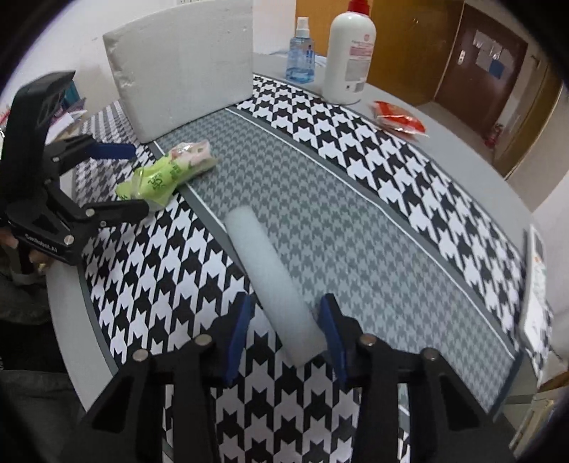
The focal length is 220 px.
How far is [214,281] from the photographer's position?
0.134 meters

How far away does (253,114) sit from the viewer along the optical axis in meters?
0.236

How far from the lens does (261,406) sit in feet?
0.319

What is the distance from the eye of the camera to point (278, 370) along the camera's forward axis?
0.357 ft

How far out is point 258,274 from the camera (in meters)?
0.129

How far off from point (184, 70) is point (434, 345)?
0.345 m

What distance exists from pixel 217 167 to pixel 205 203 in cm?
4.2

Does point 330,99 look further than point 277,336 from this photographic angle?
Yes

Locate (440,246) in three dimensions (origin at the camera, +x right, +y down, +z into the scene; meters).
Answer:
(0.132, 0.003, 0.151)

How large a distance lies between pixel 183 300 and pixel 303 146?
0.574 ft

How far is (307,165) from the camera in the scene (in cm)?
18.8

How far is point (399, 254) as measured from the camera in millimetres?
147

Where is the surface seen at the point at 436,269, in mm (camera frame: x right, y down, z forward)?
(120, 21, 141)

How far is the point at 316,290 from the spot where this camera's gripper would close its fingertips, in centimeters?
2.0

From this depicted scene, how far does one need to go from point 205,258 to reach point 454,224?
0.221m

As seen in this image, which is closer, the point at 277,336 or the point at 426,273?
the point at 277,336

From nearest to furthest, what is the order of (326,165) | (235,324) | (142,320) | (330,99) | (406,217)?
(235,324) < (142,320) < (406,217) < (326,165) < (330,99)

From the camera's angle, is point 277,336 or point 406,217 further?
point 406,217

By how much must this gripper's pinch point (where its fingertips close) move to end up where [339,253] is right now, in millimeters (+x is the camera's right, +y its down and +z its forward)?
(36, -29, 16)

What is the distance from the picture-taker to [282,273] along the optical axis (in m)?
0.128

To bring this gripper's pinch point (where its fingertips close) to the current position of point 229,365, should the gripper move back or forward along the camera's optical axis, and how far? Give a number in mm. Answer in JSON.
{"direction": "back", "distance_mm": 64}

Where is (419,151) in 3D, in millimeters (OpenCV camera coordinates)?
(166, -112, 216)

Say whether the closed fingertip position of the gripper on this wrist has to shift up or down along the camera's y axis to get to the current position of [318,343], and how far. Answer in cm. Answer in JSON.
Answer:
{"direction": "down", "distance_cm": 1.9}

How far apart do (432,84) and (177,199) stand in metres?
3.503

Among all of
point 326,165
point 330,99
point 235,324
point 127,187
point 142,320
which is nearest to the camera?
point 235,324

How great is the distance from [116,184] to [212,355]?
0.713 feet

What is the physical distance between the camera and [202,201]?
165mm
